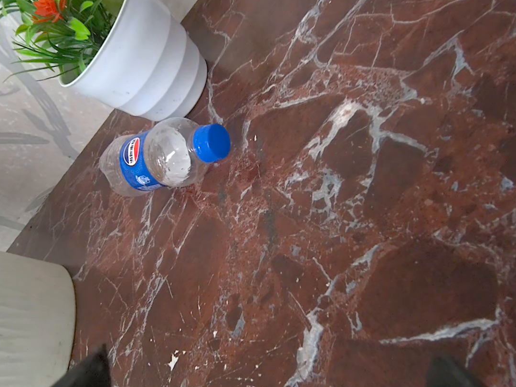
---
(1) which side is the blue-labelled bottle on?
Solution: left
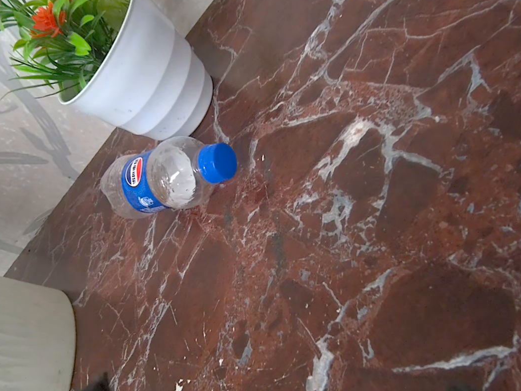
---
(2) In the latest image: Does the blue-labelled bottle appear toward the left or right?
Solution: left
